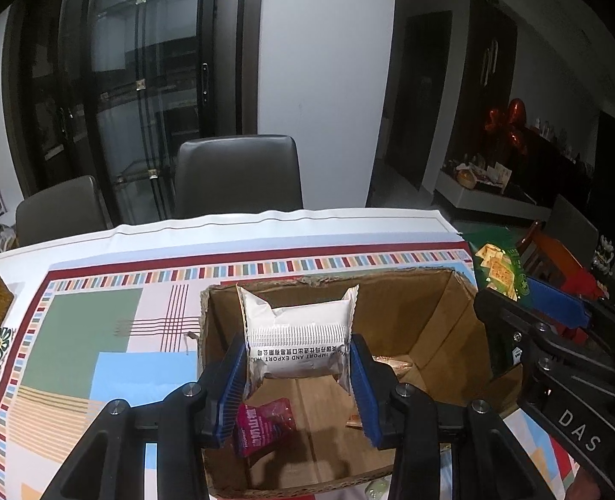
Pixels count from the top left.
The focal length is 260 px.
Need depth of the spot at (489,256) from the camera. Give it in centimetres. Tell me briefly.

From where the picture was taken, the spot at (489,256) is about 12.3 cm away.

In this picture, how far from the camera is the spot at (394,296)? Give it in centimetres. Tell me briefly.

Looking through the camera, the spot at (394,296) is about 23.2 cm away.

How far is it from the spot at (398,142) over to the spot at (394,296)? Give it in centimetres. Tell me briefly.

The 3D distance between the spot at (398,142) and the spot at (394,296) comes to 331.4 cm.

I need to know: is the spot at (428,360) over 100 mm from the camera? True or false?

True

